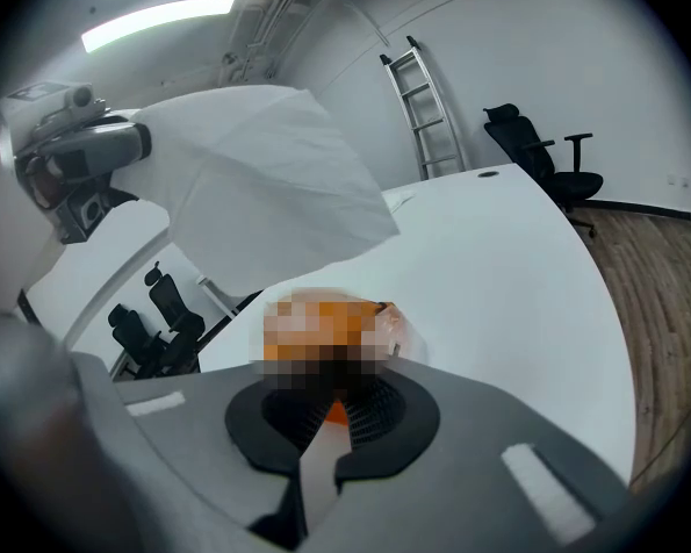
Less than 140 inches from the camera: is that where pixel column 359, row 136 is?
Yes.
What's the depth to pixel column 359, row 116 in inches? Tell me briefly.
I'd estimate 60.7 inches.
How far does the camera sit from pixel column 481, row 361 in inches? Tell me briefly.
4.6 inches, roughly.
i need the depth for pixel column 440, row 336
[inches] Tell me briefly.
The depth is 6.0 inches.
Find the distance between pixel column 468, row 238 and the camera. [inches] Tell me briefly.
Estimated at 9.2 inches.
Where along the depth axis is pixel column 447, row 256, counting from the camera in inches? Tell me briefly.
9.1 inches or so.
